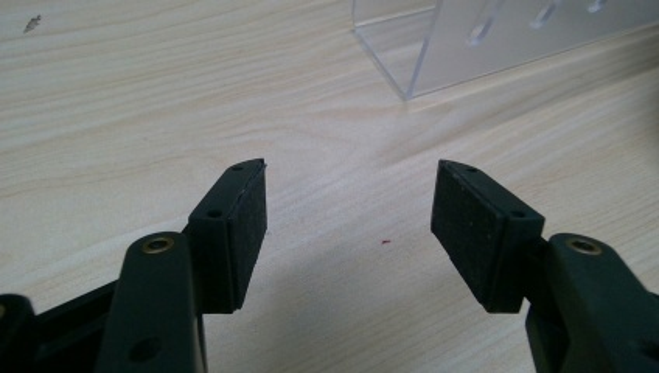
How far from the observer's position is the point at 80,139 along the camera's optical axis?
0.15 metres

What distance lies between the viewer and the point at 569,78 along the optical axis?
0.626ft

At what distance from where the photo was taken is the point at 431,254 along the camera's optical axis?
13.4 centimetres

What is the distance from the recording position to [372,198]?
0.14m

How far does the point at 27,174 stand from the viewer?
14.1 centimetres

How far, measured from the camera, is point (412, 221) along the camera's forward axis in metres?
0.14

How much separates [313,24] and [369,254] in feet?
0.48

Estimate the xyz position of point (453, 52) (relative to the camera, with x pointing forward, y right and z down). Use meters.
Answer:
(0.156, 0.057, -0.063)

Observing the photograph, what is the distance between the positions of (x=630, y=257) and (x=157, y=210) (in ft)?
0.64

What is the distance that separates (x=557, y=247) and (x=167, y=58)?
0.19m

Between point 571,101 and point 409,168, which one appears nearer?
point 409,168

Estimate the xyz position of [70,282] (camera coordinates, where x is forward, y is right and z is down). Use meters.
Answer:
(0.121, -0.094, 0.034)

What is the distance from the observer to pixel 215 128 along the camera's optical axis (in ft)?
0.52

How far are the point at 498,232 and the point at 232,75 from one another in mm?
153

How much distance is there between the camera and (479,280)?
8.2 cm

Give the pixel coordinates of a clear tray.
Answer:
(498,39)

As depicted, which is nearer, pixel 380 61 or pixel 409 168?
pixel 409 168

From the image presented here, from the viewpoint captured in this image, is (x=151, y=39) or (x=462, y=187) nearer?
(x=462, y=187)
